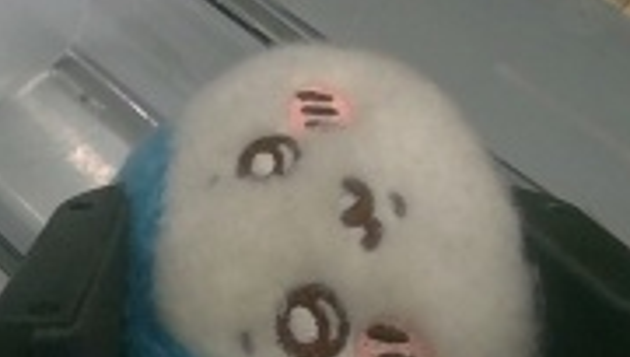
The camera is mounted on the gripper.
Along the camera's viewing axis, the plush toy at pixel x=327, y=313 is 74 millimetres out.
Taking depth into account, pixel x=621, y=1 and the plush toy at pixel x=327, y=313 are 199 millimetres apart.
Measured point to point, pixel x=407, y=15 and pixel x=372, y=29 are 13 millimetres apart.
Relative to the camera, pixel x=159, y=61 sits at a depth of 189 millimetres.
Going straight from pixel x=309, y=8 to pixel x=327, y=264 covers 154 millimetres.
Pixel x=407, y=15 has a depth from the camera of 223 millimetres.
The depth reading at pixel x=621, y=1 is 240 millimetres.
